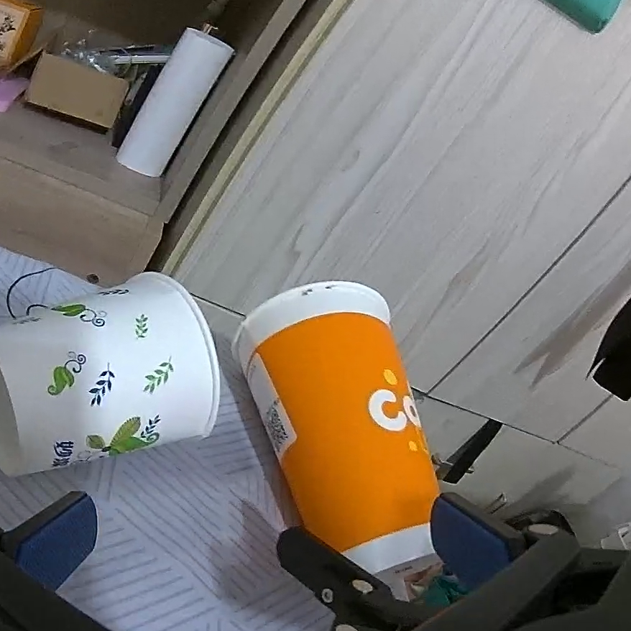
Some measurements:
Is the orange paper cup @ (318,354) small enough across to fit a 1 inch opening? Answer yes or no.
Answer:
No
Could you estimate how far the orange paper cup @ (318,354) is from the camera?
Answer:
Approx. 9.5 inches
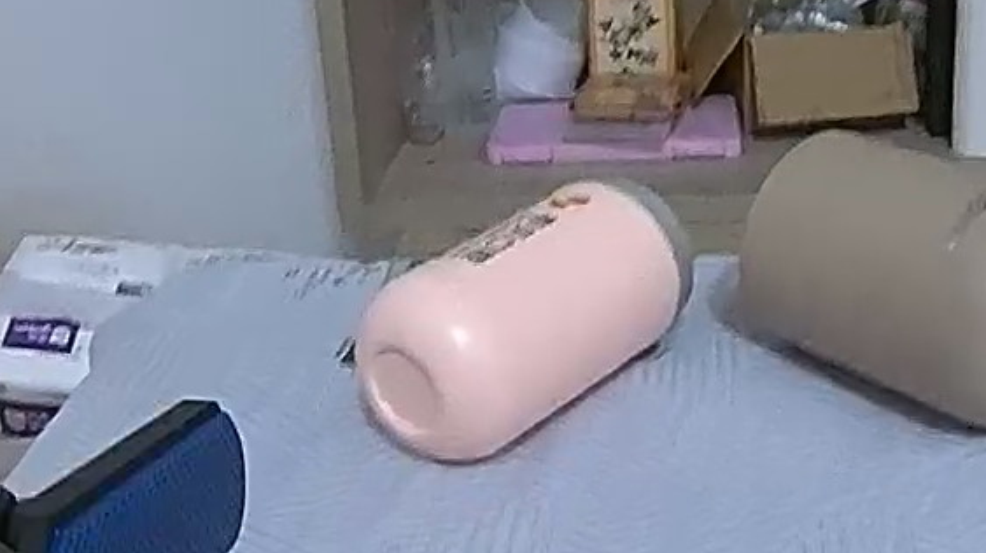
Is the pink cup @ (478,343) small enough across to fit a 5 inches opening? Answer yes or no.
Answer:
Yes
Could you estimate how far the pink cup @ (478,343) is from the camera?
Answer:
Approx. 14.7 inches
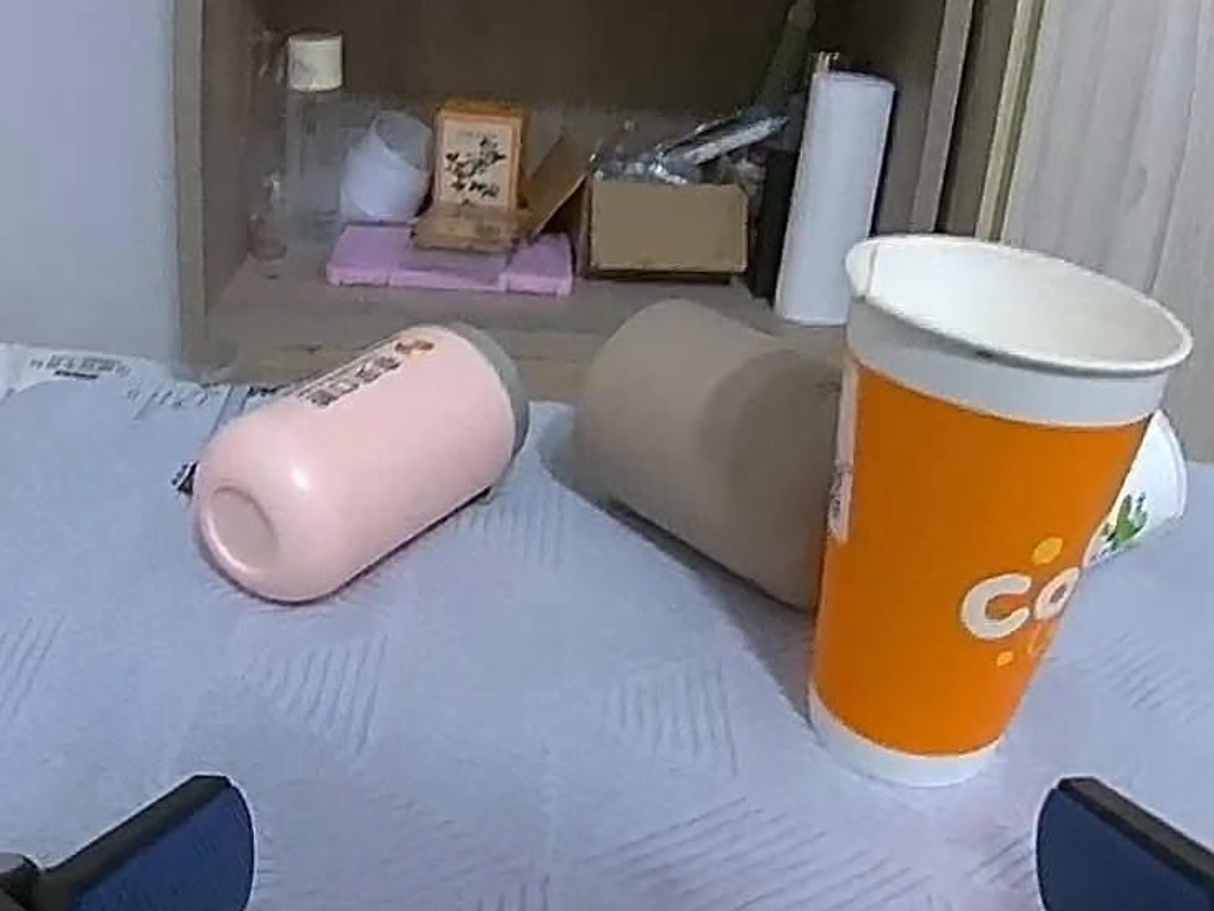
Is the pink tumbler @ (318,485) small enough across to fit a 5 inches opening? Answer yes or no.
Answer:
Yes
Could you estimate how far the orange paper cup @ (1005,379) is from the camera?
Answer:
Approx. 10.3 inches
